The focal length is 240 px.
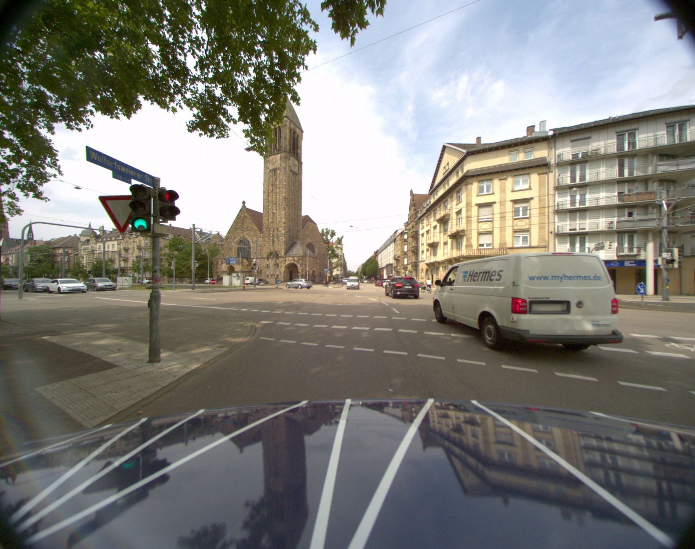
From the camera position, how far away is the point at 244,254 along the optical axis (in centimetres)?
6607

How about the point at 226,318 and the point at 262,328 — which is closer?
the point at 262,328

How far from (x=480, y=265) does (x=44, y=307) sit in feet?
126

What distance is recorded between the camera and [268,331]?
7844 millimetres

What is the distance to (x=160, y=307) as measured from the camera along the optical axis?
14240 mm

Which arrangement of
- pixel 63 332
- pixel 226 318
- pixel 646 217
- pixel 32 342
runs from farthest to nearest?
1. pixel 646 217
2. pixel 226 318
3. pixel 63 332
4. pixel 32 342

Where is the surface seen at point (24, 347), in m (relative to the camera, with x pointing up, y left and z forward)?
(-1.59, 7.30, 5.49)

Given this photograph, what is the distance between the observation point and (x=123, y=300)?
59.5 feet

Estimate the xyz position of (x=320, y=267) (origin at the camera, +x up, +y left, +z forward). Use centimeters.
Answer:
(305, 881, 7699)

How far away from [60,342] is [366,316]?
9374 mm

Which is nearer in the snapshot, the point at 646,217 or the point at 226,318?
the point at 226,318

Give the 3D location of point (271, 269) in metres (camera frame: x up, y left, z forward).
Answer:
(1.87, 19.08, 60.30)

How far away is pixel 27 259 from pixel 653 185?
57004 millimetres

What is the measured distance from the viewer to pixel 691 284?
26892 mm

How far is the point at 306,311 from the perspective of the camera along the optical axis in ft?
39.2

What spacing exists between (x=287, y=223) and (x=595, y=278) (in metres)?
60.4

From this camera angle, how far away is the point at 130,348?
18.6ft

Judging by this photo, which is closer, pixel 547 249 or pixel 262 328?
pixel 262 328

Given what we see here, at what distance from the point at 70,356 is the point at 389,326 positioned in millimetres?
8037

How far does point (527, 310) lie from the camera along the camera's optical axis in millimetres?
3939

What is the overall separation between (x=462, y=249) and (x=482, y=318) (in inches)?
1277

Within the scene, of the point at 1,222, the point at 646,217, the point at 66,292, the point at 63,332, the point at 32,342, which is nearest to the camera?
the point at 32,342

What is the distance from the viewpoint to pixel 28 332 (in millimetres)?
6901
